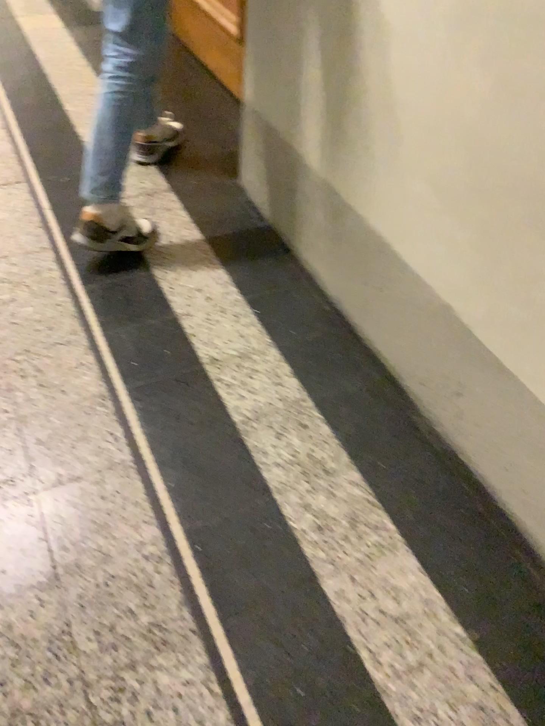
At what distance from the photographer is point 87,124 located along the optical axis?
2361 mm

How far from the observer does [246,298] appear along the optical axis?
1708mm

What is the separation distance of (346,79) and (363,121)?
12 cm

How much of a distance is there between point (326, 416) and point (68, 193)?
1.22 meters

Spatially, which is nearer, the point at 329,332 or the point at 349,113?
the point at 349,113

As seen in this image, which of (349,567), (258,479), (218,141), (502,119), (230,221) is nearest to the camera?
(502,119)

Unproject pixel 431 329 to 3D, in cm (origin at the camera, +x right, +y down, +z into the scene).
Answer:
(37, -6, 139)

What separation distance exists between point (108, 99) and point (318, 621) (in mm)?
1308

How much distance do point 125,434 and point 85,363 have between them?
244 millimetres

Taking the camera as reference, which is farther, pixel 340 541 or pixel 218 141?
pixel 218 141

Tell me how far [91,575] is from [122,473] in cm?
22

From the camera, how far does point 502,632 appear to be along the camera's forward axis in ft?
3.63

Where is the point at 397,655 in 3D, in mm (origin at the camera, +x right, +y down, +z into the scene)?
(223, 532, 1068)

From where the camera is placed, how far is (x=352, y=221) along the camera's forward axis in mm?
1591

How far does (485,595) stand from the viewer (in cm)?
115

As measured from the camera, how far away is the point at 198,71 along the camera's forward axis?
2676 mm

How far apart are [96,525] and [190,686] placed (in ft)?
1.16

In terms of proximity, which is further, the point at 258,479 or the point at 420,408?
the point at 420,408

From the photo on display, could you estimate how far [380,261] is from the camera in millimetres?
1513

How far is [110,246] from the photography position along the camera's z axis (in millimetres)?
1736

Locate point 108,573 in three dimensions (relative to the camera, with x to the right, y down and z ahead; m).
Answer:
(-0.31, 0.41, 1.13)

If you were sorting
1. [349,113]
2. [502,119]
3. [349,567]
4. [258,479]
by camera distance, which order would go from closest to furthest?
[502,119] → [349,567] → [258,479] → [349,113]

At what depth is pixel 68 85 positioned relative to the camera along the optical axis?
2.57m
